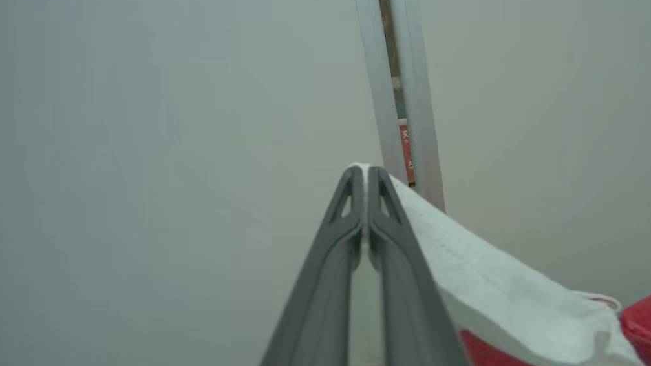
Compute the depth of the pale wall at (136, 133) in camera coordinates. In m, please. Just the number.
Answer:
0.378
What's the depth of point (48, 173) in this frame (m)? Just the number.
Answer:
0.387
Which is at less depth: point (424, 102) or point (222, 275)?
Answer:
point (424, 102)
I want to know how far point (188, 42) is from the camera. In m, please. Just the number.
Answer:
0.343
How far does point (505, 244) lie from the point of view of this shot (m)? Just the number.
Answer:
0.456
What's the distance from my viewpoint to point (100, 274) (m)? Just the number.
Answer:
0.428
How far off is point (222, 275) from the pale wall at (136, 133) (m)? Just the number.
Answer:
0.210
